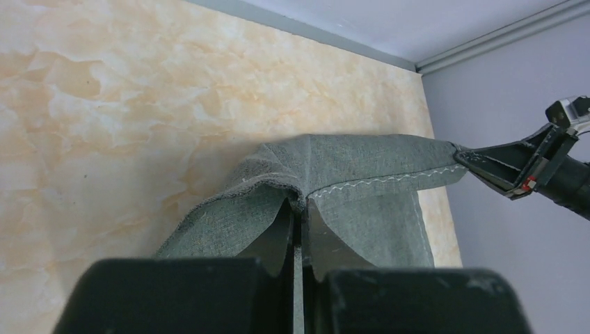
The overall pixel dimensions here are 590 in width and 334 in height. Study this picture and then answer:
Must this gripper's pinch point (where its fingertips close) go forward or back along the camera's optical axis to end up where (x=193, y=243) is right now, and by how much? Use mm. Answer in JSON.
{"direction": "forward", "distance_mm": 70}

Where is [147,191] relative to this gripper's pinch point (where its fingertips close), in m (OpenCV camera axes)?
(-0.109, -0.002, 0.064)

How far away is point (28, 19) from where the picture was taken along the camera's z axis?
0.182 metres

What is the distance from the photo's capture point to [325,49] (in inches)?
16.07

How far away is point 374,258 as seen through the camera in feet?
1.326

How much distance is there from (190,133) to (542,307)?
0.767m

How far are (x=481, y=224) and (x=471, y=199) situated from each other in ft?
0.195

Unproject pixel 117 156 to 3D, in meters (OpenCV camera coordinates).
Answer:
(-0.125, -0.007, 0.203)

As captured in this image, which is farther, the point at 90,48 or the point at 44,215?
the point at 90,48

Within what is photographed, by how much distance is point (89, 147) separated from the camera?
7.58 inches

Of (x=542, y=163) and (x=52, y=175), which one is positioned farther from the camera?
(x=542, y=163)

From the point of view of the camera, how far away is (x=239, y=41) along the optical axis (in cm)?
30.0

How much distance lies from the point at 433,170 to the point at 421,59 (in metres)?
0.373

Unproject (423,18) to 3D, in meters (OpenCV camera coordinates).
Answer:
(0.193, -0.232, 0.466)

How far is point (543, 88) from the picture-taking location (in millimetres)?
573

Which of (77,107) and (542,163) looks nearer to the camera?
(77,107)

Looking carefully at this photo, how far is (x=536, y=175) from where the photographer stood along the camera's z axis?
37.4 cm

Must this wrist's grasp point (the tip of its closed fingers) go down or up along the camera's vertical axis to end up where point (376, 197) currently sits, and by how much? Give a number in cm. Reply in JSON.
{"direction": "down", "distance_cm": 2.5}

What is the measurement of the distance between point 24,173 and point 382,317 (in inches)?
8.46

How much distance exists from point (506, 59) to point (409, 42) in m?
0.224

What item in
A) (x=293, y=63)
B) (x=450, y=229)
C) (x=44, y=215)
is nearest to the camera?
(x=44, y=215)

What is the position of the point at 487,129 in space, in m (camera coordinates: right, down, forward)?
(0.403, -0.082, 0.642)

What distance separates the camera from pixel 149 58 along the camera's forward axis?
23.1cm

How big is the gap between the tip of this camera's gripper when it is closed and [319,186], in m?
0.168

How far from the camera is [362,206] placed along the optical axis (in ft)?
1.331

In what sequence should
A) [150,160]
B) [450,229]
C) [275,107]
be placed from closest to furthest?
[150,160] < [275,107] < [450,229]

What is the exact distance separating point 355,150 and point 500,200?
0.454 meters
